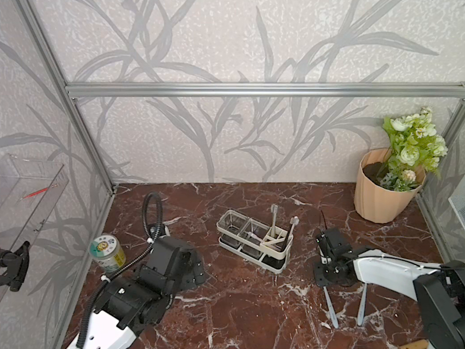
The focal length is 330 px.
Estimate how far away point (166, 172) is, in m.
1.234
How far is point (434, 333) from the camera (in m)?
0.511
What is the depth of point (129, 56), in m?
0.906
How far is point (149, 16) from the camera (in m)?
0.835
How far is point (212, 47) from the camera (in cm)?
89.2
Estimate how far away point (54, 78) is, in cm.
90.7
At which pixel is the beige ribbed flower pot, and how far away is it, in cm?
(375, 201), 102.5 cm
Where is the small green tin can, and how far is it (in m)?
(106, 251), 0.951 m
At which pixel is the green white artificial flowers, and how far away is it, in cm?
(417, 151), 93.4 cm
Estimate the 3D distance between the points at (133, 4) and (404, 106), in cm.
82.2
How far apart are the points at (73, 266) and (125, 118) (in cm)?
50.0
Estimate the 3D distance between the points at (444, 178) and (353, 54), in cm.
55.8
